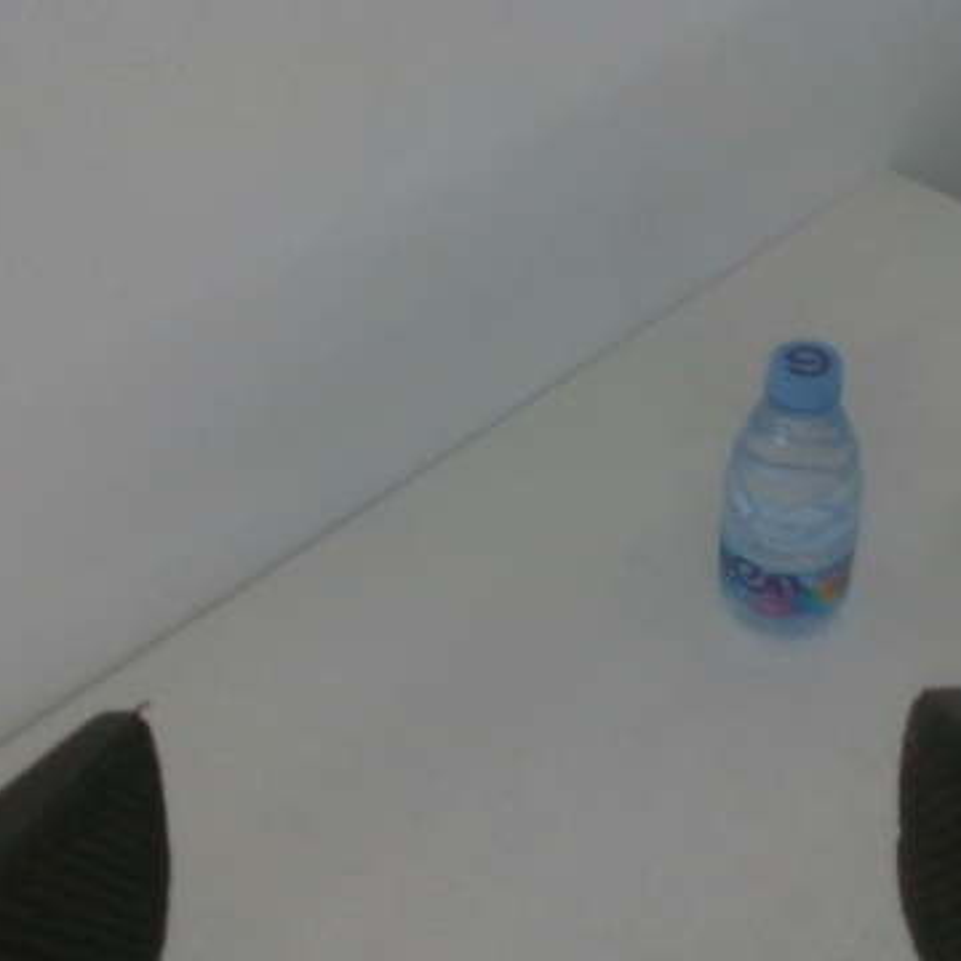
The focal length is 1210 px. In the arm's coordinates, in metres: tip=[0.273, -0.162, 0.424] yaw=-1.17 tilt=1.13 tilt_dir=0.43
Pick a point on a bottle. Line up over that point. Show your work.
Bottle: pixel (788, 521)
Going straight down, the gripper lands: below the picture
Gap right in the picture ≈ 0.111 m
Gap up in the picture ≈ 0.305 m
Picture right, in the arm's axes = (cos(yaw), sin(yaw)) = (cos(-1.17), sin(-1.17)) = (0.390, -0.921)
Picture up, in the arm's axes = (-sin(yaw), cos(yaw)) = (0.921, 0.390)
Move = gap right · picture right + gap up · picture up = 0.111 · (0.390, -0.921) + 0.305 · (0.921, 0.390) = (0.324, 0.017) m
Target = tip + move = (0.273, -0.162) + (0.324, 0.017) = (0.597, -0.145) m
Length of the move = √(0.324² + 0.017²) = 0.324 m
Lined up before the move (within 0.02 m)? 0.324 ≥ 0.02, so no
